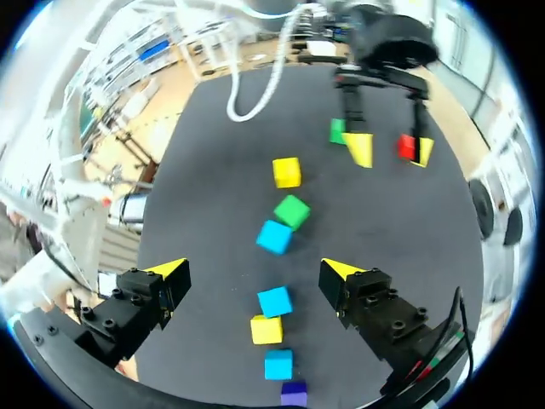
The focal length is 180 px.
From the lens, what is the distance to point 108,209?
1.270 feet

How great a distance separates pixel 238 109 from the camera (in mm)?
363

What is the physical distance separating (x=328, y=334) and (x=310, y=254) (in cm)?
11.0

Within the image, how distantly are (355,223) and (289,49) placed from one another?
3072 mm

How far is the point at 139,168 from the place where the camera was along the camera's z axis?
1.478 m

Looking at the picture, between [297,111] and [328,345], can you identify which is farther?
[297,111]

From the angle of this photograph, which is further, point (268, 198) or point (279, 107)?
point (279, 107)

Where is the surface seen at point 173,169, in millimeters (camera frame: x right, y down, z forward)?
(-168, -56, 316)

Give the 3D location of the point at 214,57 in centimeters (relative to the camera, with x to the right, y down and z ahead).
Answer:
(-72.8, -220.5, 211.7)

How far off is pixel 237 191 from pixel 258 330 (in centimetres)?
19.3

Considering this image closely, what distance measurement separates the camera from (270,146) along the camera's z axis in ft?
0.978

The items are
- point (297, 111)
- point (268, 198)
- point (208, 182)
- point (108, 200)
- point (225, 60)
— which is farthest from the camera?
point (225, 60)

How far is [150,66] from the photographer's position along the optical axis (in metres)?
2.725

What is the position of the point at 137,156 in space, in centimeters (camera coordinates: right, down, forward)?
(-108.1, -36.7, 128.4)

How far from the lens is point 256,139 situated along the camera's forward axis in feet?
1.019

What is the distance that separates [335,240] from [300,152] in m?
0.151

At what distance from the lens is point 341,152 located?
27.0cm

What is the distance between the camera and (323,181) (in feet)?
0.830

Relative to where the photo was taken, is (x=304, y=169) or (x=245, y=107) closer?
(x=304, y=169)

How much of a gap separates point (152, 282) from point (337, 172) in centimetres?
26.5

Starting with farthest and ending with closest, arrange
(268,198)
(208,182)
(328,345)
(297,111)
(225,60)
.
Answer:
(225,60), (297,111), (208,182), (268,198), (328,345)

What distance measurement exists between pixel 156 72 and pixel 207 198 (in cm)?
481.2

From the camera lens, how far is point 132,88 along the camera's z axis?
2.843 metres
